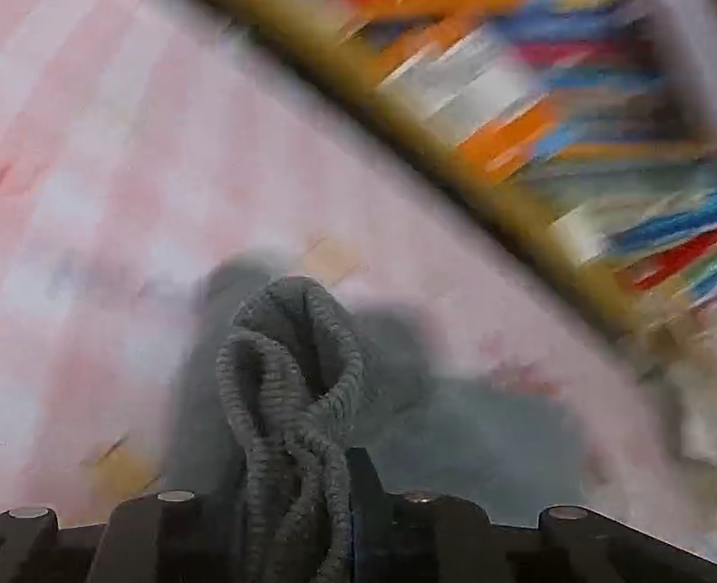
From the camera's viewpoint, the farther of the spot at pixel x=31, y=442 and the spot at pixel x=416, y=136 is the spot at pixel x=416, y=136.
The distance between the lens and the spot at pixel x=165, y=526 is 9 cm.
The distance from the camera to the spot at pixel x=223, y=551 is 9 cm.
In this image, the spot at pixel x=584, y=201 is behind the spot at pixel x=159, y=261 by roughly 37 cm.
Looking through the camera, the spot at pixel x=391, y=253 is about 52 cm away.
